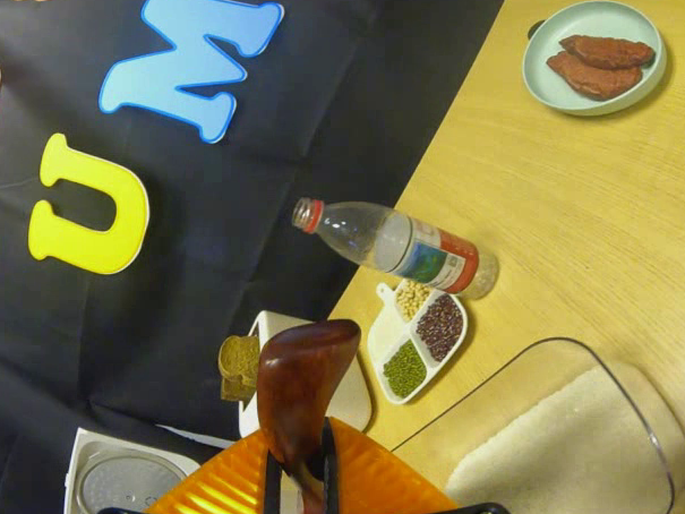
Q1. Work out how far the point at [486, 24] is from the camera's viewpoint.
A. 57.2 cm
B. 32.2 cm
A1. A.

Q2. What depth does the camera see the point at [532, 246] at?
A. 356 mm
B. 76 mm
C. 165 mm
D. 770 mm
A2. A.

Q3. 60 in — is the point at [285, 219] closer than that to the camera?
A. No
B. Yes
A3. B.

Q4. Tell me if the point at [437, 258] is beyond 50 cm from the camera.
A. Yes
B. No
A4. B.

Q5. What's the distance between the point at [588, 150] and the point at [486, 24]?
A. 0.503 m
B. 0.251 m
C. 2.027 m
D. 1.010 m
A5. A.

